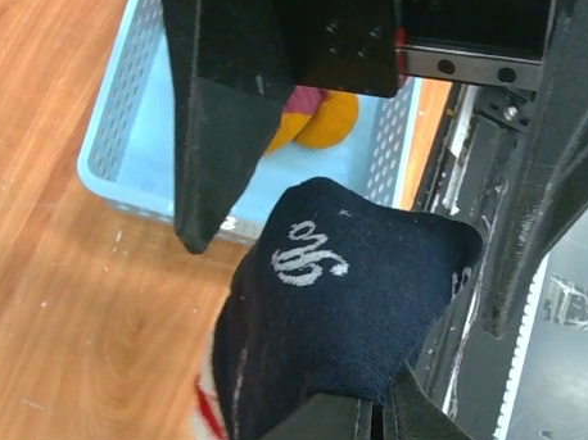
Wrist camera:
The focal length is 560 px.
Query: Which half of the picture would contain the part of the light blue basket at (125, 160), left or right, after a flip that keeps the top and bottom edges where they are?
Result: Right
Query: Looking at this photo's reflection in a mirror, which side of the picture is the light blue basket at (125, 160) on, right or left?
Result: Right
